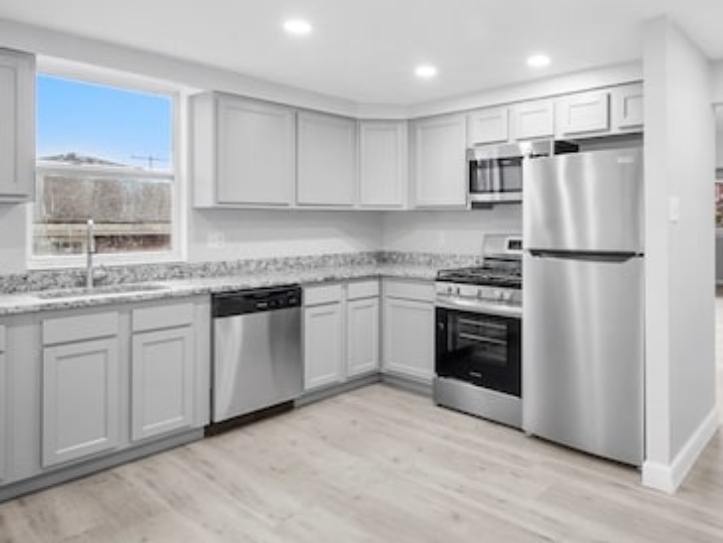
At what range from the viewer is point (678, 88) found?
253 cm

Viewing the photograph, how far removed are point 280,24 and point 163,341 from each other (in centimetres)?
200

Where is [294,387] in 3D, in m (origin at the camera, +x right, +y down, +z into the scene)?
(-0.44, 0.83, 4.10)

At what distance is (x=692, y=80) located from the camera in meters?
2.70

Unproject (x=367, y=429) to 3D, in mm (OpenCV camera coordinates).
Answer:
(82, 1049, 3722)

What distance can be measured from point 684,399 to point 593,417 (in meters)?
0.52

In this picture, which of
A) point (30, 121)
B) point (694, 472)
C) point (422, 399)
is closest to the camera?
point (694, 472)

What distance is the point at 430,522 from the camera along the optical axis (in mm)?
2539

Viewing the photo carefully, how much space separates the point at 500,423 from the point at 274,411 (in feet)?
5.37

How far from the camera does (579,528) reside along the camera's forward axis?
7.75 feet

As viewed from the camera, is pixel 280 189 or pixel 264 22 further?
pixel 280 189

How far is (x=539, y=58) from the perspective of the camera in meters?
3.23

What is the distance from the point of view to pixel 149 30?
3.17 meters

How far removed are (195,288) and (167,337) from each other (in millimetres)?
337

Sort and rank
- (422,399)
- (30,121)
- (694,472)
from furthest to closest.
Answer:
(422,399) > (30,121) > (694,472)

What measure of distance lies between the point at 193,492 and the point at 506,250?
2.73 metres

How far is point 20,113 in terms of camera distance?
324 centimetres

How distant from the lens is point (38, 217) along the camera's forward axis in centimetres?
369

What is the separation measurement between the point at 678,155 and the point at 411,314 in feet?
7.98

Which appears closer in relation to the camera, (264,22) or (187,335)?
(264,22)

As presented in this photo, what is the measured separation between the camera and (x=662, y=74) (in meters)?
2.42

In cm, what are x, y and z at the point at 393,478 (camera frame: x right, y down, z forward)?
(21, 111, 300)
